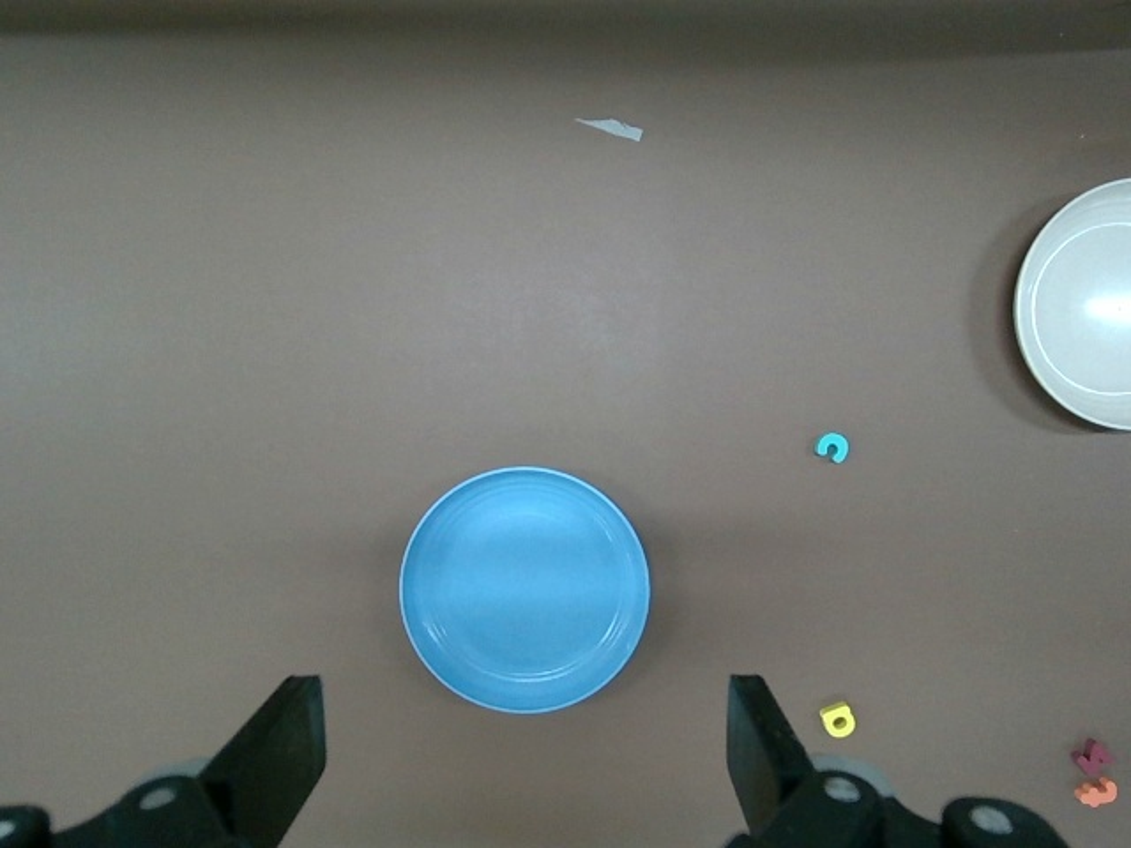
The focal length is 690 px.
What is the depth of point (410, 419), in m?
0.559
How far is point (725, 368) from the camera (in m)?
0.558
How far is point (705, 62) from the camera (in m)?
0.547
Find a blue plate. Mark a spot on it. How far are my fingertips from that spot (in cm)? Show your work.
Where the fingertips would meet: at (528, 690), depth ~ 16.4 cm
Blue plate: at (523, 573), depth ~ 55.9 cm
Ahead = object depth - fingertip depth = 55.9 - 16.4 = 39.5 cm
Right of the fingertips ~ -2.8 cm
Down from the fingertips ~ 5.3 cm
Straight-line distance = sqrt(ahead**2 + right**2 + down**2) = sqrt(39.5**2 + (-2.8)**2 + 5.3**2) = 40.0 cm
